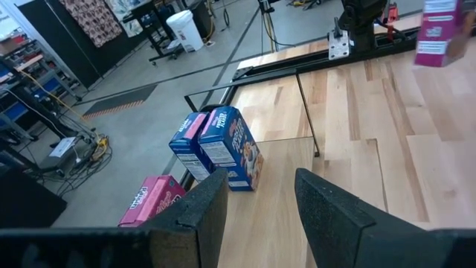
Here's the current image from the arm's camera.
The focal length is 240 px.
To line up with the gripper, the pink box at pixel (161, 192) must be moved to the right in this image.
The blue box at pixel (184, 145) is, relative to the gripper in this image, on the left.
the on-screen vertical direction for getting the blue box at pixel (184, 145) to the pink box at pixel (161, 192) is down
